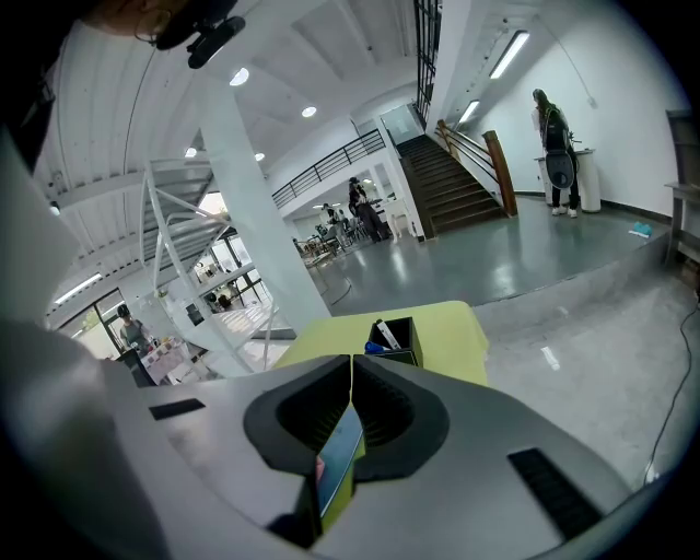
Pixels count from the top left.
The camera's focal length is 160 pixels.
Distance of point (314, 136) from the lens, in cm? Close to 487.0 centimetres.
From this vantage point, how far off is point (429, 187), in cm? 304.1 centimetres or so.
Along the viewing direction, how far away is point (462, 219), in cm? Depth: 224.0 centimetres.
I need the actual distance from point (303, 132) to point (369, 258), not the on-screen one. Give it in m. Straight line: 5.687 metres.
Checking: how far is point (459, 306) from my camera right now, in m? Around 0.421 metres.
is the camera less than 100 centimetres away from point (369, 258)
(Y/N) N.
